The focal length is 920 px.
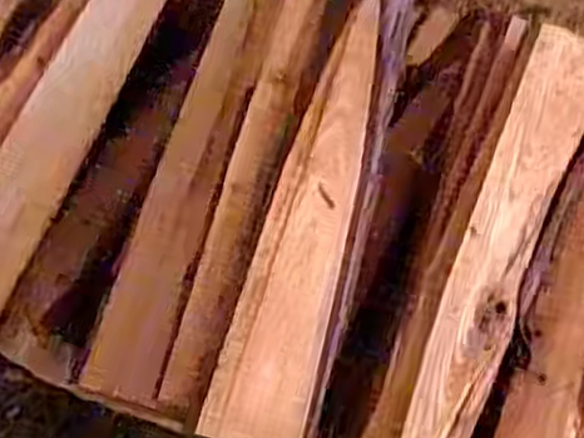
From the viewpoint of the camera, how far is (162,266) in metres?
0.945

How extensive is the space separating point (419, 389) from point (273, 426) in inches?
5.24

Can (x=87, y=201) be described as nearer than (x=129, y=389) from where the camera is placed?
No

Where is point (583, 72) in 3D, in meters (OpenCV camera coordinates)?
(0.302, -0.152, 0.933)

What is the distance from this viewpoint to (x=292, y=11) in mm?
1000

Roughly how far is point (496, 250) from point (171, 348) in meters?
0.318

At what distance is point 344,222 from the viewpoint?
2.900 feet

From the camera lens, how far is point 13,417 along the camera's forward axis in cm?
126.3

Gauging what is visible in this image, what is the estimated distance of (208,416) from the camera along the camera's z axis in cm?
83.3

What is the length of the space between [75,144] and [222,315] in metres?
0.305

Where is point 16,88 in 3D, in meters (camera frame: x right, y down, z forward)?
(-0.325, -0.155, 1.114)

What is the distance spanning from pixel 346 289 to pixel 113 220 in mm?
340

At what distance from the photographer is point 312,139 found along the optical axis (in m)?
0.918

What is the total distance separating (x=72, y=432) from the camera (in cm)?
125.2

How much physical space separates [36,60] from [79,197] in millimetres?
182

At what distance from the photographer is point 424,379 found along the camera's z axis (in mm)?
830

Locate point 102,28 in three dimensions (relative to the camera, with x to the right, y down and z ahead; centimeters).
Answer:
(-22.4, -22.6, 110.3)

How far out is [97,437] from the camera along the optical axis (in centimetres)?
124.6

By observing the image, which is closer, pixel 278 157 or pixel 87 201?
pixel 278 157

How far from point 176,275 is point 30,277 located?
0.196 metres
